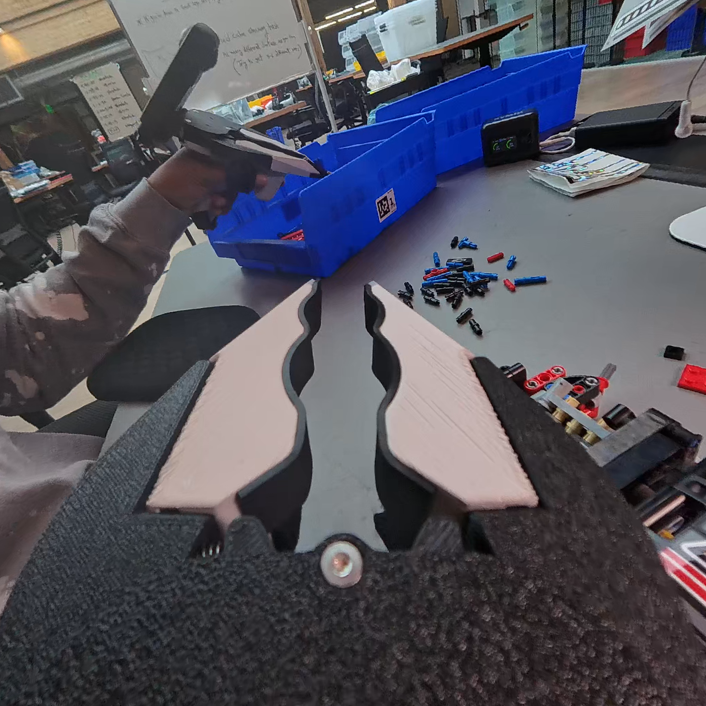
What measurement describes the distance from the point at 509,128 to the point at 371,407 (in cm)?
48.2

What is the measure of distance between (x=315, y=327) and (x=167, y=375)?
26.2 cm

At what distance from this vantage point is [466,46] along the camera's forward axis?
268.0 centimetres

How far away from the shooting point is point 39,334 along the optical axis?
1.269ft

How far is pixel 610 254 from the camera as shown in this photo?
0.307 m

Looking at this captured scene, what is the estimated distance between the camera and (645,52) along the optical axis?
3747 mm

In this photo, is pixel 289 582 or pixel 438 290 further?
pixel 438 290

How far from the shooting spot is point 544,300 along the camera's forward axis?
28.9 centimetres

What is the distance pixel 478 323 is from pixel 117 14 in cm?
245.4

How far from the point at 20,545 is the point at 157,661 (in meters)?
0.251

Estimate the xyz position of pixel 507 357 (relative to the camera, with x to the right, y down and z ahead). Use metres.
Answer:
(0.104, 0.001, 0.257)

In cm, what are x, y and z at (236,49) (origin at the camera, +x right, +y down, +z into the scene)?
(-64.6, -170.8, 194.5)

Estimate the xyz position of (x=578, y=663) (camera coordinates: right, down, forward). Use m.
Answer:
(0.026, 0.035, 0.047)

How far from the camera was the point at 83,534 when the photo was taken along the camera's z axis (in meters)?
0.061

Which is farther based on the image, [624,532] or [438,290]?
[438,290]

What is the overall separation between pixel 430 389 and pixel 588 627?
0.047 m

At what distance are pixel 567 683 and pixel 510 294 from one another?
0.293 meters

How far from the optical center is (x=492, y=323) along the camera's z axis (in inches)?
11.32

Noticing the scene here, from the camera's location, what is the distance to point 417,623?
50 millimetres

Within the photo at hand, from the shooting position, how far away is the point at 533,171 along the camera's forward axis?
0.457 meters

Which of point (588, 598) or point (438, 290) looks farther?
point (438, 290)
